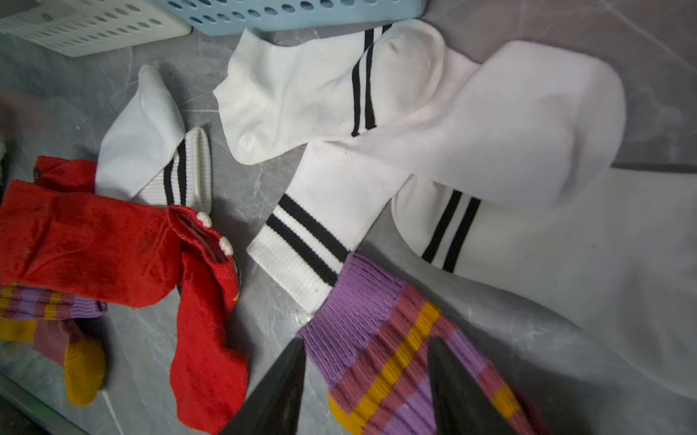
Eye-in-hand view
1. How far away along the pointing direction is the maroon striped sock located at [381, 346] from the gripper fingertips?
[A] 0.08 m [B] 0.34 m [C] 0.04 m [D] 0.16 m
[C]
2. Test item: indicate whether the maroon striped sock located at [381, 346] is located left or right of the gripper.
[A] right [B] left
[A]
